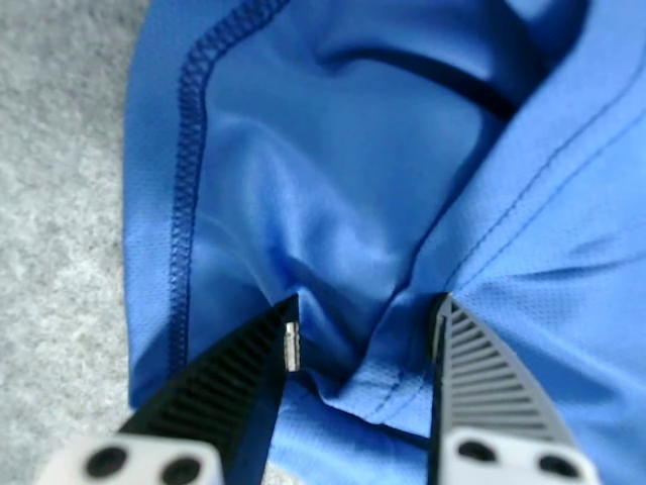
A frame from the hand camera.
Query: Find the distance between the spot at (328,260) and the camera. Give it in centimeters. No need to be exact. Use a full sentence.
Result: The z-distance from the camera to the spot at (328,260) is 13 cm.
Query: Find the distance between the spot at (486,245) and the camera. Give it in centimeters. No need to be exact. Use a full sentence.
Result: The z-distance from the camera to the spot at (486,245) is 12 cm.
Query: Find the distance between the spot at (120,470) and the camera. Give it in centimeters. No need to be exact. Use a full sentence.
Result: The z-distance from the camera to the spot at (120,470) is 7 cm.
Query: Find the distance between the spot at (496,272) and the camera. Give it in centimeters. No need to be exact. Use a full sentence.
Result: The z-distance from the camera to the spot at (496,272) is 12 cm.
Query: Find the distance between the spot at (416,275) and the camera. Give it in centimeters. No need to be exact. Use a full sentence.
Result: The z-distance from the camera to the spot at (416,275) is 12 cm.
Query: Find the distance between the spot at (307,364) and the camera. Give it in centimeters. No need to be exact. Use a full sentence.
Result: The z-distance from the camera to the spot at (307,364) is 14 cm.
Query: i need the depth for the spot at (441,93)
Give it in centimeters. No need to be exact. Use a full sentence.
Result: The spot at (441,93) appears at a camera distance of 11 cm.
